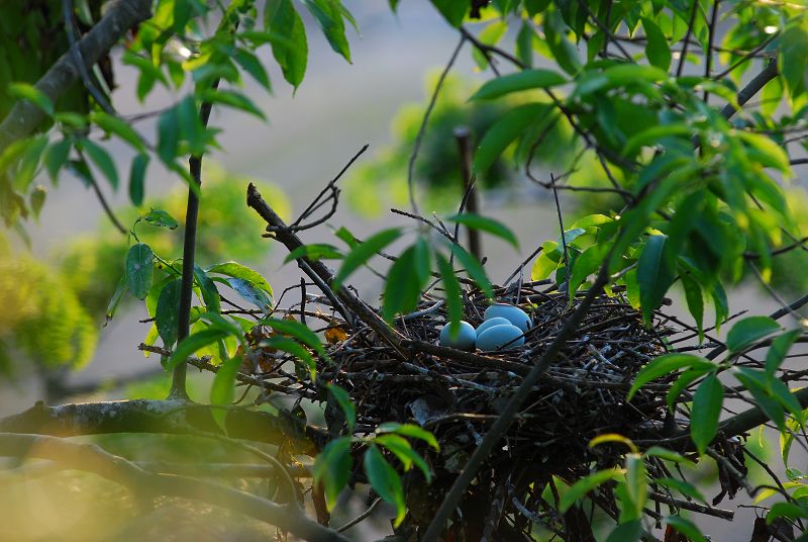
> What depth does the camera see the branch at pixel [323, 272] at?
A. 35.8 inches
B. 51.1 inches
B. 51.1 inches
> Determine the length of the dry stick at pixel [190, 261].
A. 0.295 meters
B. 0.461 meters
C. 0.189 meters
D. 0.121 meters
A. 0.295 meters
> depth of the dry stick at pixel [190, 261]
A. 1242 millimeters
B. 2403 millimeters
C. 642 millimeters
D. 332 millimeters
A. 1242 millimeters
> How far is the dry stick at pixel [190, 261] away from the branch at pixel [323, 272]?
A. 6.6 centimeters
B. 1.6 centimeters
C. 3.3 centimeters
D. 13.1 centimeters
D. 13.1 centimeters
